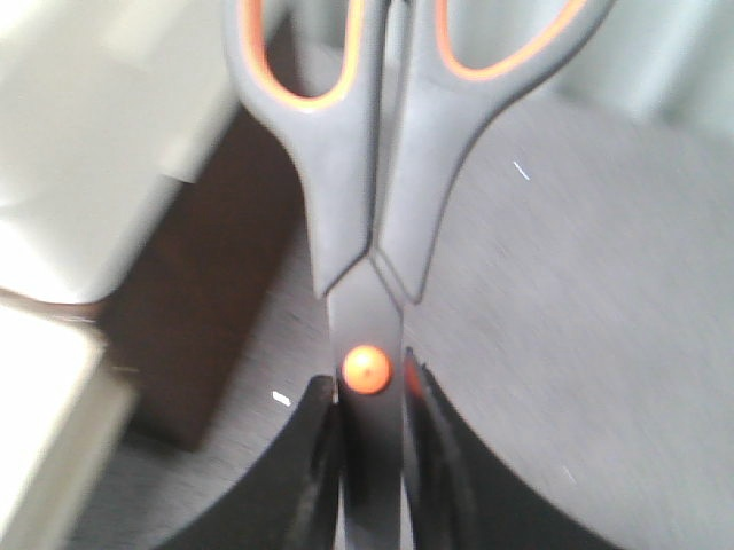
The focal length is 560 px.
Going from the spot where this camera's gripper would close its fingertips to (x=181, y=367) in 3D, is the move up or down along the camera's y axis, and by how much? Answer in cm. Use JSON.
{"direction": "down", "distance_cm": 3.1}

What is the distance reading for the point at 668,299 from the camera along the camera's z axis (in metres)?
0.492

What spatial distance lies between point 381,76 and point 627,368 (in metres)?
0.439

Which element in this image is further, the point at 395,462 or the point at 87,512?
the point at 87,512

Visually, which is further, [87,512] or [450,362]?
[450,362]

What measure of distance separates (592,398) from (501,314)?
0.307ft

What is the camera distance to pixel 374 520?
0.358 feet

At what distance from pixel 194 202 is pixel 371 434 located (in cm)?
22.1

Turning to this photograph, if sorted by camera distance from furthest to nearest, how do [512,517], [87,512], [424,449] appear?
[87,512] > [424,449] > [512,517]

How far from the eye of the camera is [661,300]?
0.492m

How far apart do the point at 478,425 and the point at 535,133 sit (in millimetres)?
318

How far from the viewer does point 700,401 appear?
446 mm

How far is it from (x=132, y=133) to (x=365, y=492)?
0.205 meters

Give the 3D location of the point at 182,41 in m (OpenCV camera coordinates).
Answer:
(-0.088, -0.108, 0.278)

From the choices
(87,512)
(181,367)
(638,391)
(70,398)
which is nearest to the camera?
(70,398)

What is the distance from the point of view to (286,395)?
0.432 m

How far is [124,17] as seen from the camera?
0.807 feet

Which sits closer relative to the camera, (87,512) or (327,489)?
(327,489)

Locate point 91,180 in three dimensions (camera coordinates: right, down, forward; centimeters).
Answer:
(-11.2, -3.4, 23.5)

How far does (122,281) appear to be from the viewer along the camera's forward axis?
0.250m

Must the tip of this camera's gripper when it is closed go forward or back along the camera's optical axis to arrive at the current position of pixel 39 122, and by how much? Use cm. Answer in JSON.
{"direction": "forward", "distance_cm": 9.7}

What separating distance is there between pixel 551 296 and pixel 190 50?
1.144ft

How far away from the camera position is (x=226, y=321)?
39.1 cm

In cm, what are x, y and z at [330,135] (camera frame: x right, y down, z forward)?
(-0.5, -2.0, 9.1)

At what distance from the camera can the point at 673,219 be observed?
1.766ft

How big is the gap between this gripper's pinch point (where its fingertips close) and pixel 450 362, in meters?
0.345

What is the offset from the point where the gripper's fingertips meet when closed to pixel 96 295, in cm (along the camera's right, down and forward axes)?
(-11.6, -1.8, 12.4)
